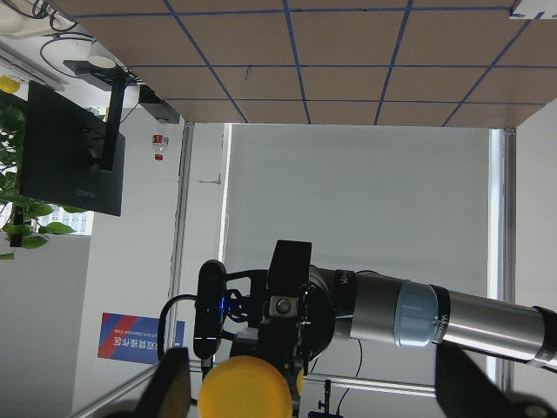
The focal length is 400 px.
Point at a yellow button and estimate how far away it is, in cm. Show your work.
Pixel: (244, 387)
Edges: (201, 387), (287, 387)
Size in pixels = 287 − 201 = 86 px
True size ≈ 3.4 cm
Depth = focal length × true size / size in pixels = 400 × 3.4 / 86 = 15.8 cm
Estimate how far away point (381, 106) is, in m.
1.296
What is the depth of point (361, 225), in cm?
253.2
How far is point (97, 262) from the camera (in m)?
2.733
